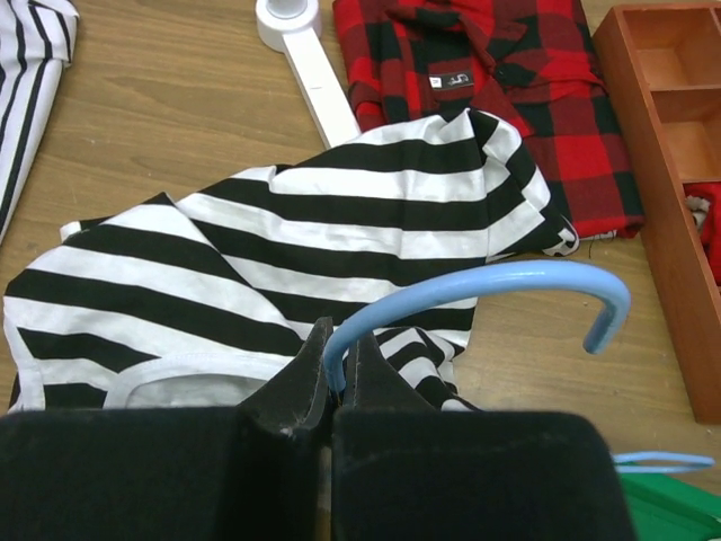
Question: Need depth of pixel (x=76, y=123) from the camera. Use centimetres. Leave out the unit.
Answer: 37.7

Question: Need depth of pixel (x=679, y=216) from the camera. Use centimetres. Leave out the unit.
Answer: 32.2

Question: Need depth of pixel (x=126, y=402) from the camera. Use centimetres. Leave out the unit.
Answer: 28.5

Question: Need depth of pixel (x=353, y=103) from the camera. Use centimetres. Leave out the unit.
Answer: 36.4

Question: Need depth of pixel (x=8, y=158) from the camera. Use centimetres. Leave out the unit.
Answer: 34.9

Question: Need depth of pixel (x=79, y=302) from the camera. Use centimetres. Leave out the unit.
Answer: 27.9

